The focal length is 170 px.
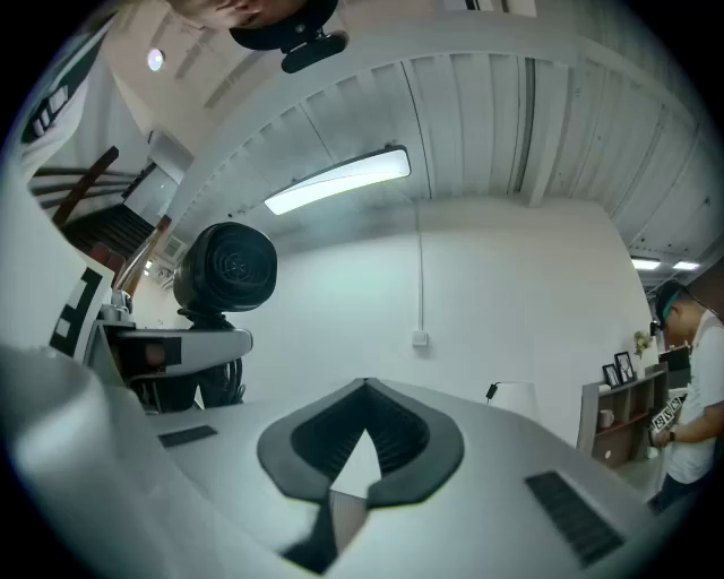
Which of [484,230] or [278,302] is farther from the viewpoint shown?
[278,302]

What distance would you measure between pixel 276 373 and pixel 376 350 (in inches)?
33.02

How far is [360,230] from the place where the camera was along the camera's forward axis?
1.559 metres

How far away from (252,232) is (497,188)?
193.7cm

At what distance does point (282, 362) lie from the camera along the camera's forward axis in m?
1.216

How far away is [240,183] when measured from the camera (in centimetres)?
140.0

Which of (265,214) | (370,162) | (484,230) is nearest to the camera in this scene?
(370,162)

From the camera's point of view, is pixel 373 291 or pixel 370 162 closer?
pixel 370 162

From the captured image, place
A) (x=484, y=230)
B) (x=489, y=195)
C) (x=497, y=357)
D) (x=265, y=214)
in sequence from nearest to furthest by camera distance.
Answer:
(x=497, y=357)
(x=484, y=230)
(x=489, y=195)
(x=265, y=214)

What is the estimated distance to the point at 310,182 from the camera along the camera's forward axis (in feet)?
3.418

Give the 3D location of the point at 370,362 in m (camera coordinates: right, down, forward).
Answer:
(0.035, 0.438, 0.988)

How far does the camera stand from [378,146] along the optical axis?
3.624 feet

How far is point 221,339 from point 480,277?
121.1 centimetres

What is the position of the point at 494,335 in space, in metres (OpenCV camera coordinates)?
(0.719, 0.250, 0.796)

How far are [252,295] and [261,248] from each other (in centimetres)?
4.0

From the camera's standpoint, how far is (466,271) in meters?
1.017

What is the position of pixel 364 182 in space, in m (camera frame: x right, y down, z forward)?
(0.001, -0.703, 1.011)

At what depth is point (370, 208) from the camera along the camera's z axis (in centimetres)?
165.8

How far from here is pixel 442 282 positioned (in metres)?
1.048

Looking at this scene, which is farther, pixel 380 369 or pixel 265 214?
pixel 265 214

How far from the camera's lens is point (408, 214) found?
1429 millimetres

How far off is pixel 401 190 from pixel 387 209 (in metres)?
0.222

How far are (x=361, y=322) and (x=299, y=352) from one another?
0.539 metres
